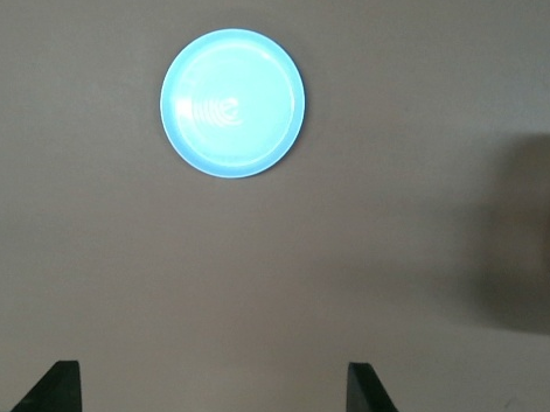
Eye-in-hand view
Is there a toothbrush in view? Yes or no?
No
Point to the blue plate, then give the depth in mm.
(231, 104), 587mm
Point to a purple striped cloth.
Not in view
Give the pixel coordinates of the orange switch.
Not in this picture
